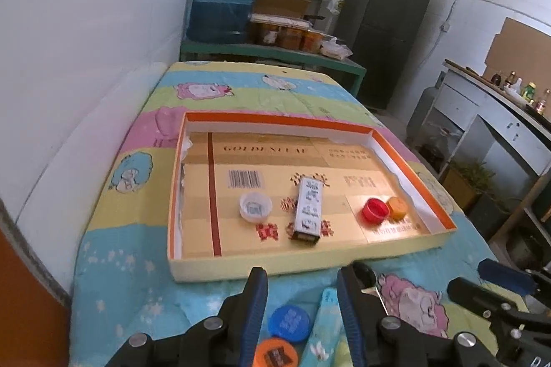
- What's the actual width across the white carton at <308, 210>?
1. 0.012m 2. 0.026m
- 2
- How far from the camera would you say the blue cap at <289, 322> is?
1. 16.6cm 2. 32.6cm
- 1
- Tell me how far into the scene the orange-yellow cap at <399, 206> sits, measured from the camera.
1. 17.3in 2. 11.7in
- 2
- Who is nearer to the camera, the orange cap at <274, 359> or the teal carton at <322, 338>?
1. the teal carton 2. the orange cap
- 2
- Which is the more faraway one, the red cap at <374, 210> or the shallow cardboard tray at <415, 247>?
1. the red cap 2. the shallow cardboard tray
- 1
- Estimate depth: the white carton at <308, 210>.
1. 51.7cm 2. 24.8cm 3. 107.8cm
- 2
